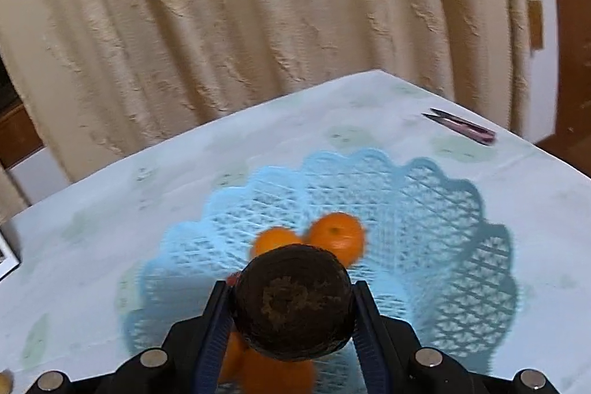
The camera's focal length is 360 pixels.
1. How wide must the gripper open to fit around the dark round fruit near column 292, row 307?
3.8 cm
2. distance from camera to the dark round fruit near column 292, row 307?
10.5 cm
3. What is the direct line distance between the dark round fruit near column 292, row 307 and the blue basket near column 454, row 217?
13.4 cm
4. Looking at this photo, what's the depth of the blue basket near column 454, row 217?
19.4 cm
